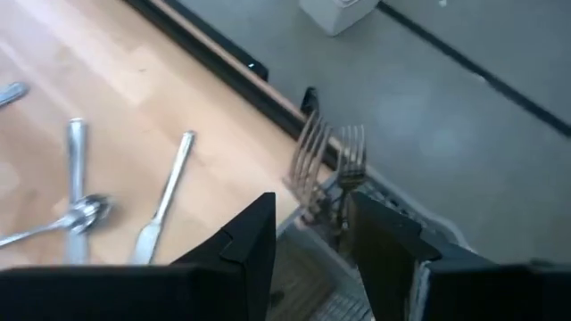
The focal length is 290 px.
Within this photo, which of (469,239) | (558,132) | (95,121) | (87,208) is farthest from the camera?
(558,132)

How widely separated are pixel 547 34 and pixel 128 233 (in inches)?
89.32

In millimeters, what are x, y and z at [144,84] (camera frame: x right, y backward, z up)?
(-181, -375, 96)

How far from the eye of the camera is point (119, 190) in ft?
1.083

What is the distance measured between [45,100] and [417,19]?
5.780 feet

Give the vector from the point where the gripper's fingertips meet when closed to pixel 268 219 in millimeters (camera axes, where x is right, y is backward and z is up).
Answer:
(-15, 26, 1)

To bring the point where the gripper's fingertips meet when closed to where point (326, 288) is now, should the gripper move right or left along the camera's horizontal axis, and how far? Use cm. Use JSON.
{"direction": "right", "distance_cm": 3.5}

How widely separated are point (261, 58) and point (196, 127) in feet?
3.820

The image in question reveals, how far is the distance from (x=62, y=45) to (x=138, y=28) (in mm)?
99

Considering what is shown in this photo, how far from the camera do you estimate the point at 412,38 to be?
155.0cm

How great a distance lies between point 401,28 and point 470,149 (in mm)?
731

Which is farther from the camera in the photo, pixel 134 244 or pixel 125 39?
pixel 125 39

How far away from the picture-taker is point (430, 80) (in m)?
1.472

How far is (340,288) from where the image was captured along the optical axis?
1.025ft

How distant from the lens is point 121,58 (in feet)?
1.260

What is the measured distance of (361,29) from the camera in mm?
1540

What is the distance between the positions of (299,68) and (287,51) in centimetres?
11.2

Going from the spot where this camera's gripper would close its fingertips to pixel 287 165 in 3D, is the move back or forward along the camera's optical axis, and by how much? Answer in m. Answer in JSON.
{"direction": "forward", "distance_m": 0.249}

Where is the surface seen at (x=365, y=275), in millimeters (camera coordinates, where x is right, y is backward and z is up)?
(25, -90, -36)

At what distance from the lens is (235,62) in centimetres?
38.6

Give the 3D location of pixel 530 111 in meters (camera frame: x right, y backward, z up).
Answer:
(1.253, -1.466, 0.242)

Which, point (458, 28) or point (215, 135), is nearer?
point (215, 135)

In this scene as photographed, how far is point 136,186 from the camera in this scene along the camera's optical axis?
33.3cm

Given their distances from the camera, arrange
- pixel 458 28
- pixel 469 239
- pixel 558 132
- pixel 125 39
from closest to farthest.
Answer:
pixel 125 39
pixel 469 239
pixel 558 132
pixel 458 28

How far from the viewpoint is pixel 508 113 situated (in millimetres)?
1448

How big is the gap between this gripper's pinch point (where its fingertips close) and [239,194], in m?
0.242

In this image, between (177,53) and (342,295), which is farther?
(177,53)
